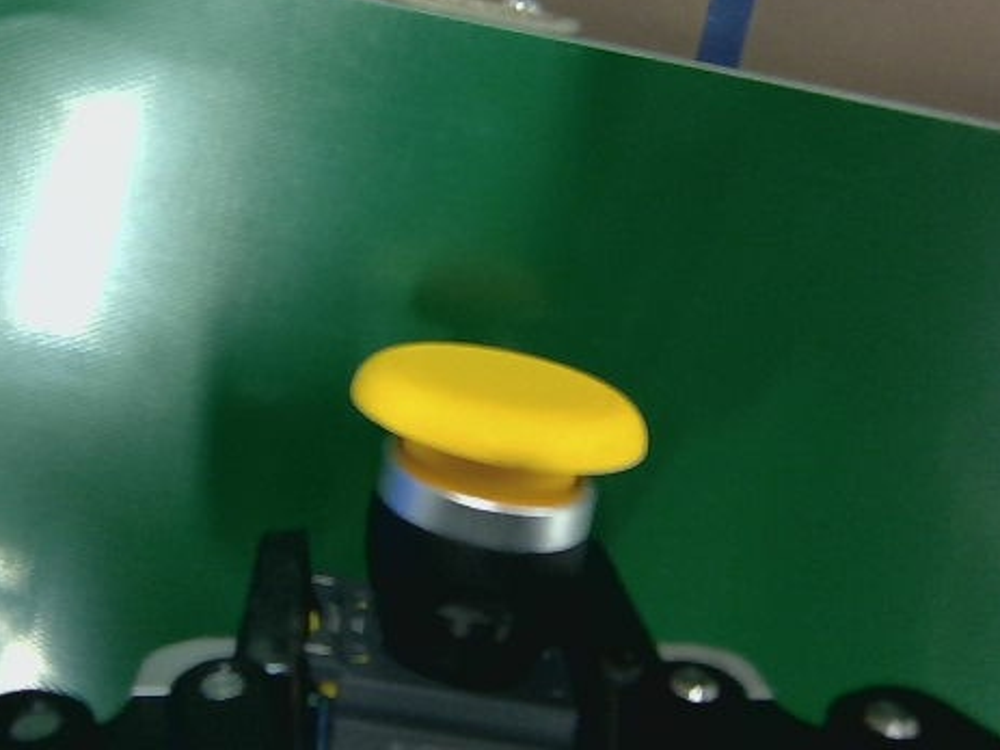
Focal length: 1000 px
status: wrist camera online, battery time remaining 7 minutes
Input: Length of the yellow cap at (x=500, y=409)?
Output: 0.042 metres
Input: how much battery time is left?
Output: there are 7 minutes of battery time left.
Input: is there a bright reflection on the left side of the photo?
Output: yes, there's a bright white glare on the left.
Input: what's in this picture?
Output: a yellow suction cup with a silver ring on a black mount points out over a shiny green surface, with a bit of brown and a blue strip at the top.
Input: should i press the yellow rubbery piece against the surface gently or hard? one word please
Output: gently
